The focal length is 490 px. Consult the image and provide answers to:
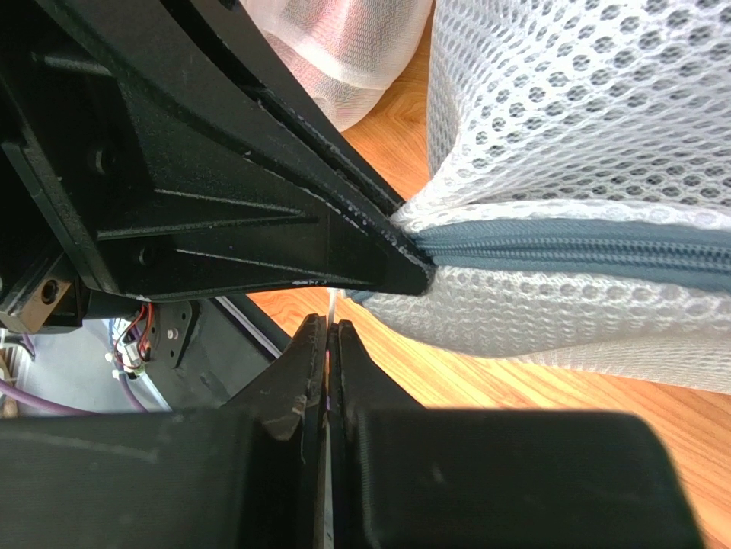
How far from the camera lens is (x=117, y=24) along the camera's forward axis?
74 millimetres

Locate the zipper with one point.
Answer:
(628, 252)

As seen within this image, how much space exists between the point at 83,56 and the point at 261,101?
34 mm

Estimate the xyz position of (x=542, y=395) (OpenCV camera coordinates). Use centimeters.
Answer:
(8.7, 5.9, 24.8)

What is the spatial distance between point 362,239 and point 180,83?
0.167 feet

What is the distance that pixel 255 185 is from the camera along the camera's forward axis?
0.106 meters

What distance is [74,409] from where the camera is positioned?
54.4 cm

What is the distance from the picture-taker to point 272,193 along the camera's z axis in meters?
0.107

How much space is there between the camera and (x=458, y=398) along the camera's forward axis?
0.905ft

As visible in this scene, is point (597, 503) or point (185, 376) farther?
point (185, 376)

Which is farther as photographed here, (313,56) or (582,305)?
(313,56)

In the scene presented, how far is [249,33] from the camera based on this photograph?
0.333 ft

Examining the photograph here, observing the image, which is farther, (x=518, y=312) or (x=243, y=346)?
(x=243, y=346)

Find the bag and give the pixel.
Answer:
(651, 115)

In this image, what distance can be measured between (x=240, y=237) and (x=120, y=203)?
0.094 feet

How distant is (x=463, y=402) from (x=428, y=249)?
6.93 inches

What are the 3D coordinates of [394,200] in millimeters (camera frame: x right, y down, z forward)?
(7, -18, 120)

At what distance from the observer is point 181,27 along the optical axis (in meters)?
0.091

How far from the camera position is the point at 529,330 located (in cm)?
12.5
